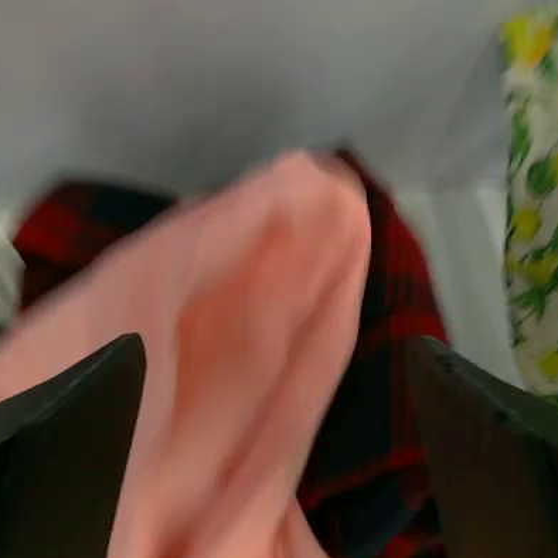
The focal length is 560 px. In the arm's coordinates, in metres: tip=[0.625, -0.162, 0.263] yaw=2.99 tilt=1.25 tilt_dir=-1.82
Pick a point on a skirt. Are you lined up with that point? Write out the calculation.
Skirt: at (242, 414)
Going straight down, the gripper lands at: (233, 382)
Offset right in the image ≈ 0.005 m
Offset up in the image ≈ -0.011 m
Image right, in the arm's axes = (cos(yaw), sin(yaw)) = (cos(2.99), sin(2.99)) = (-0.989, 0.151)
Image up, in the arm's axes = (-sin(yaw), cos(yaw)) = (-0.151, -0.989)
Move = offset right × image right + offset up × image up = 0.005 × (-0.989, 0.151) + (-0.011) × (-0.151, -0.989) = (-0.003, 0.012) m
Goal = tip + move = (0.625, -0.162) + (-0.003, 0.012) = (0.622, -0.150) m
Length of the move = √((-0.003)² + 0.012²) = 0.012 m
Lined up (within 0.02 m)? 0.012 < 0.02, so yes
